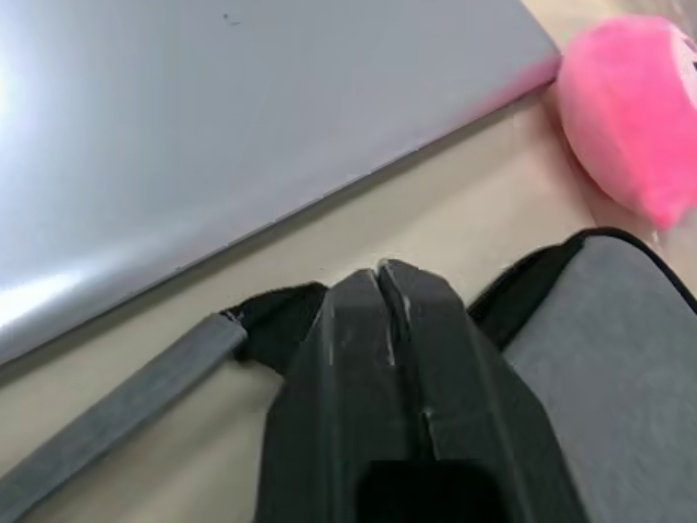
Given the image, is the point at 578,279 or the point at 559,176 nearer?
the point at 578,279

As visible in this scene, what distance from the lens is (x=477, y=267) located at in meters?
0.213

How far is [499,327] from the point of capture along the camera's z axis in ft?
0.561

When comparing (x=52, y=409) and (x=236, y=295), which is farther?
(x=236, y=295)

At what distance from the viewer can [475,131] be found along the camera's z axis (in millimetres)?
241

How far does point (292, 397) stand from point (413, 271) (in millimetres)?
31

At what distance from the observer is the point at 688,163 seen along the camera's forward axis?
0.224 meters

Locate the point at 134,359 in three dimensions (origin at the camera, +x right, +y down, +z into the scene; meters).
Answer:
(-0.052, 0.024, 0.142)

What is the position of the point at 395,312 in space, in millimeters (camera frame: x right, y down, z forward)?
(6, 7, 77)

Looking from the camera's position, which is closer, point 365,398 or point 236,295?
point 365,398

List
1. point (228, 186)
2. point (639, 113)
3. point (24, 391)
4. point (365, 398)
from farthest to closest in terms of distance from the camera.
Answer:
point (639, 113), point (228, 186), point (24, 391), point (365, 398)

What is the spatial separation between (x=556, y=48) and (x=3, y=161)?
22.9 centimetres

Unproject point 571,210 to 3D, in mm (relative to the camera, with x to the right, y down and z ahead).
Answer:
(92, -21, 247)

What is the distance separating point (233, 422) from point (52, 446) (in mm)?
42

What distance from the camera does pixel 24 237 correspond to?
0.124 meters

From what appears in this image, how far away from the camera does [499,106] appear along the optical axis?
0.793ft

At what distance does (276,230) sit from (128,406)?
0.216 ft

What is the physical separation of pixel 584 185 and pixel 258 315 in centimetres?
16.8

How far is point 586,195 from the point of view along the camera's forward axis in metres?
0.254

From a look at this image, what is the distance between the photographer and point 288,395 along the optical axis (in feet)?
0.221

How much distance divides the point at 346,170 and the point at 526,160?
3.99 inches

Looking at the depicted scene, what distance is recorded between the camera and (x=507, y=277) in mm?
208

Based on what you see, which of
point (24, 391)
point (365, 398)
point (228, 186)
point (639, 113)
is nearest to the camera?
point (365, 398)
